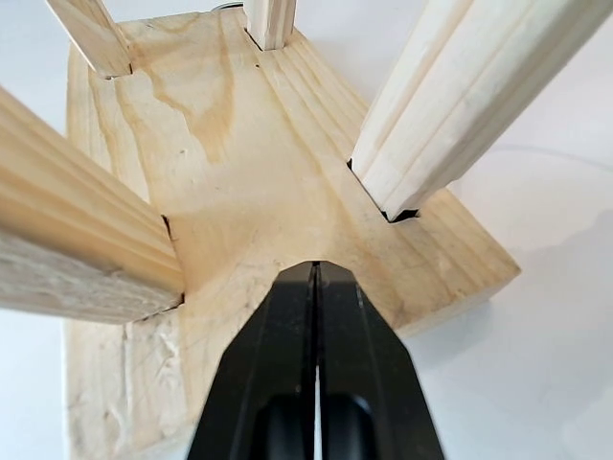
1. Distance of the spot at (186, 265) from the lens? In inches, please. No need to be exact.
~4 in.
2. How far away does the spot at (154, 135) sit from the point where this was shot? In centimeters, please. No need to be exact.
~14 cm.
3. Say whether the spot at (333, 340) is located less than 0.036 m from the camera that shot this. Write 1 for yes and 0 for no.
0
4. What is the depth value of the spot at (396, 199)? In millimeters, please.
~113 mm.
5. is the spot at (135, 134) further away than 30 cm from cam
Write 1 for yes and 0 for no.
0
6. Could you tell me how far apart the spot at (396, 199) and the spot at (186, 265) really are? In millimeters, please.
~84 mm.
